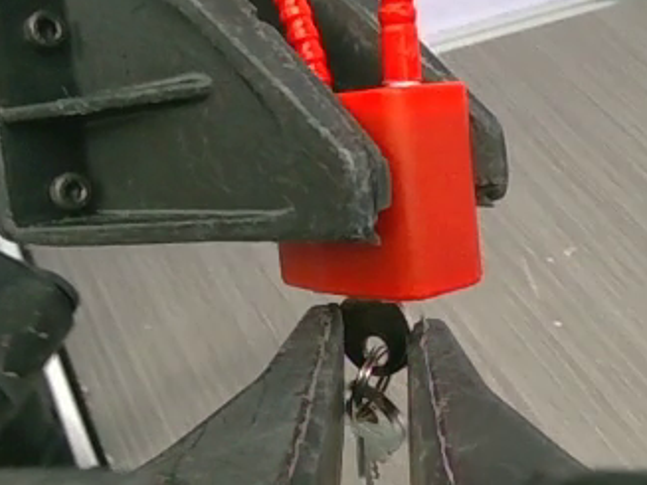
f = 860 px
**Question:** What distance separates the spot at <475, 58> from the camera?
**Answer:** 75.2 centimeters.

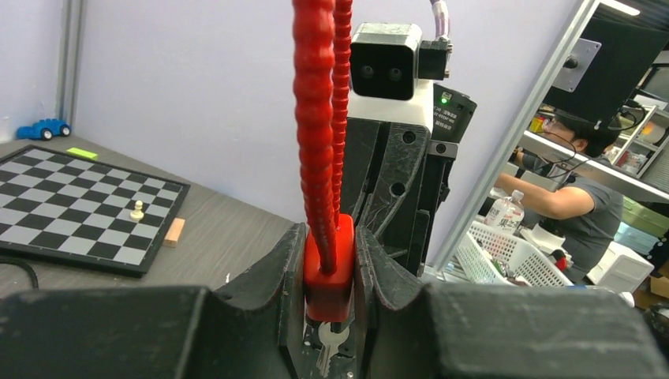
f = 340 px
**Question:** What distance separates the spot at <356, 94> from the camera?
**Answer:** 23.0 centimeters.

